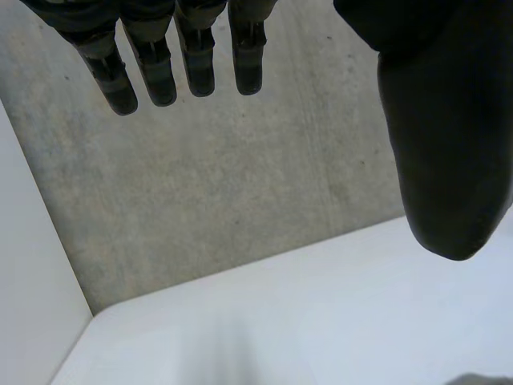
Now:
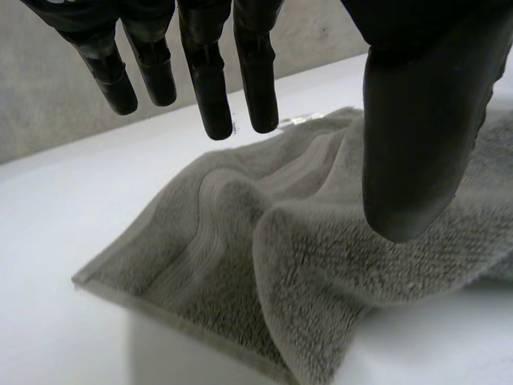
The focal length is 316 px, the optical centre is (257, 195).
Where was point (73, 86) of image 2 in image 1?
[178, 239]
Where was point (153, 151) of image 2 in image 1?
[247, 326]
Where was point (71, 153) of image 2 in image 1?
[170, 307]
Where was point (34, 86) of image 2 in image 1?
[147, 240]
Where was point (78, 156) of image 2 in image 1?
[175, 313]
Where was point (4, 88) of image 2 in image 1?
[125, 243]
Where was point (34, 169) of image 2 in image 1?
[137, 324]
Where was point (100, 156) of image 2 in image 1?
[196, 320]
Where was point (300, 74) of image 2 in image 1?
[389, 224]
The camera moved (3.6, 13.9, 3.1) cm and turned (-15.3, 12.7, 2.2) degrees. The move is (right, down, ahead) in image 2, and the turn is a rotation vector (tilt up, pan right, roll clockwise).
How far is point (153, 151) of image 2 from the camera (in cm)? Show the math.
In image 1: (247, 326)
Lens distortion: small
With the camera's turn undone = (247, 326) rotated by (15.3, -12.7, -2.2) degrees = (181, 239)
Disparity in y = 239 - 151 = 88 px
Pixels from centre = 239 - 195 = 44 px
Depth = (focal length × move down - pixels from centre × move ahead) / disparity = (316 × 13.9 - 44 × 3.1) / 88 = (4392.4 - 136.4) / 88 = 4256 / 88 = 48.4 cm
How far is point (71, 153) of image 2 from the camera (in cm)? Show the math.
In image 1: (170, 307)
Lens distortion: small
With the camera's turn undone = (170, 307) rotated by (15.3, -12.7, -2.2) degrees = (99, 228)
Disparity in y = 228 - 153 = 75 px
Pixels from centre = 228 - 195 = 33 px
Depth = (focal length × move down - pixels from centre × move ahead) / disparity = (316 × 13.9 - 33 × 3.1) / 75 = (4392.4 - 102.3) / 75 = 4290.1 / 75 = 57.2 cm
